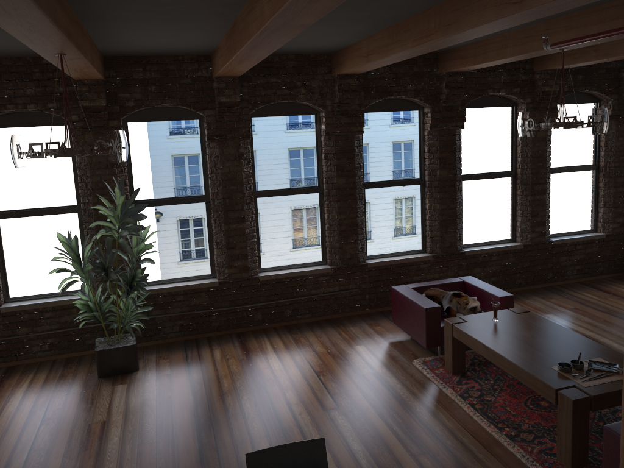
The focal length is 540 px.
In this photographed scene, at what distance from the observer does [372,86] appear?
270 inches

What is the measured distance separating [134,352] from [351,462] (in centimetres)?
281

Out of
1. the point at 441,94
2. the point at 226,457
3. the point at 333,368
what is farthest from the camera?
the point at 441,94

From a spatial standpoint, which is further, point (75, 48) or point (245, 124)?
point (245, 124)

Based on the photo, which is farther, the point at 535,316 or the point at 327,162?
the point at 327,162

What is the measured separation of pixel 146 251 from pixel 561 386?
4.70m

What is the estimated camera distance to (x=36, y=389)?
550 cm

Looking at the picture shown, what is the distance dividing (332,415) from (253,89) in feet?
12.4

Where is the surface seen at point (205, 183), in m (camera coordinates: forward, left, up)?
(6.65, 1.31, 0.31)

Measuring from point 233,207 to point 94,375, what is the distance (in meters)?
2.40

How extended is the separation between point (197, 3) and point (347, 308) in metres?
4.58

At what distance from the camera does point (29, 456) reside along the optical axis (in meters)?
4.33

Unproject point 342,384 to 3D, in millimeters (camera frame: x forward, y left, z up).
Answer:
(5285, -295, -1721)

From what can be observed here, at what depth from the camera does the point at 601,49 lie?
20.7 ft

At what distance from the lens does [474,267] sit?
766cm

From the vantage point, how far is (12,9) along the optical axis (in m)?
2.57

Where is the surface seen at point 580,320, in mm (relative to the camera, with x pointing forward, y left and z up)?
(6649, -3306, -1369)

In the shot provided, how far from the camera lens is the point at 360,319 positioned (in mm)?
7061

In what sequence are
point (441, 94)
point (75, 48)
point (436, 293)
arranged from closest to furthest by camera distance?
point (75, 48) → point (436, 293) → point (441, 94)

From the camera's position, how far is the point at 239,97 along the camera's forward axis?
6236 millimetres

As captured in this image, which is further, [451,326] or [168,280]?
[168,280]

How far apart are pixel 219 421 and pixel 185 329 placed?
2.09 meters

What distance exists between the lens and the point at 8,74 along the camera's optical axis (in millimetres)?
5716
